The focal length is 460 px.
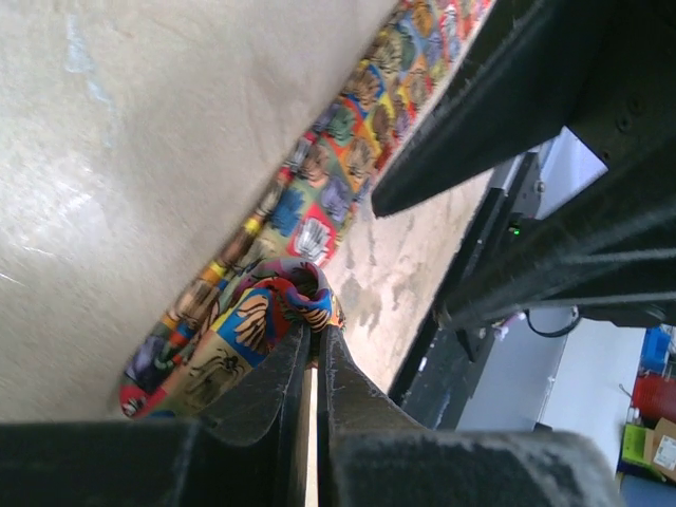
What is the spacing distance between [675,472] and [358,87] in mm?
2895

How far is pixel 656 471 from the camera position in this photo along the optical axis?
2.28 metres

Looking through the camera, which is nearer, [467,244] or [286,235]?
[286,235]

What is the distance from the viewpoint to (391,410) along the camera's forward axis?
80 millimetres

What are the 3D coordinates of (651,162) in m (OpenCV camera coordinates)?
(0.066, -0.019, 0.094)

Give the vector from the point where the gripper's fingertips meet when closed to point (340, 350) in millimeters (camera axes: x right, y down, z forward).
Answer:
(7, -1, -35)

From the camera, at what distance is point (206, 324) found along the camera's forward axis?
141 mm

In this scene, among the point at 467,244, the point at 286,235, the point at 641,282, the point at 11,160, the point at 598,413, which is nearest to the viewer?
the point at 11,160

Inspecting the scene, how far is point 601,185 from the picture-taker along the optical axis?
101mm

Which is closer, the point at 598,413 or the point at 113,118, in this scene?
the point at 113,118

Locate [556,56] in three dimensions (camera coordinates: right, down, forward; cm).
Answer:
(6.2, -5.6, 12.8)

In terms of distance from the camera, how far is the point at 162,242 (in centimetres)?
13.6

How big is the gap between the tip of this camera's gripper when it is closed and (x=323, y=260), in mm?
45

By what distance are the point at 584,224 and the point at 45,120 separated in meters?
0.13

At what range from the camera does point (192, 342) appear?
0.14 m

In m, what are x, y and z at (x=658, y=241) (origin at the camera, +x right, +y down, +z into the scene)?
(0.077, -0.003, 0.109)

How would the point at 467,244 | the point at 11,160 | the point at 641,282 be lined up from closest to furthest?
the point at 11,160 → the point at 641,282 → the point at 467,244

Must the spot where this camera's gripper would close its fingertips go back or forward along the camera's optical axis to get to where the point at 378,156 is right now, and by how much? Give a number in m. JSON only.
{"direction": "forward", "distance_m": 0.059}

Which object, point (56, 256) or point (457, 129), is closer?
point (56, 256)

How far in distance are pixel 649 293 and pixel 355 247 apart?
0.13 m

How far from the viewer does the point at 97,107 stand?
0.11 meters

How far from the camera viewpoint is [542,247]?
10.8cm

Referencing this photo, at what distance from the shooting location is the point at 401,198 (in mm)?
149

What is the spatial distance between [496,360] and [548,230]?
1.291 feet

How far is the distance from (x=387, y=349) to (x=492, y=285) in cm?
16.6

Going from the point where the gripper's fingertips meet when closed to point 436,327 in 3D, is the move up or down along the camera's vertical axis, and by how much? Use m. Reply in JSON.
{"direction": "down", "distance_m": 0.029}

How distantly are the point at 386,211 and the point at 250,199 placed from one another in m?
0.05
